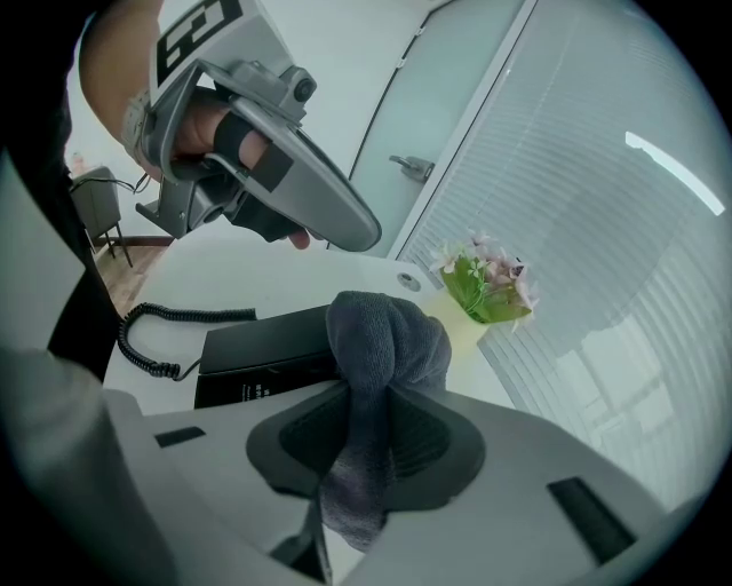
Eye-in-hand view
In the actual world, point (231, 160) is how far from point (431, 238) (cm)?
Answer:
52.8 centimeters
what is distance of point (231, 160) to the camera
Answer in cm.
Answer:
6.5 centimeters
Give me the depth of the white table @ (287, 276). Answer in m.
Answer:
0.277 meters
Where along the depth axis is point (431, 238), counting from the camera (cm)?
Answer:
50.4 centimeters
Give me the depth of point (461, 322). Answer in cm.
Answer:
26.2 centimeters
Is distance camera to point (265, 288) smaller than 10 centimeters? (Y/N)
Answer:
N
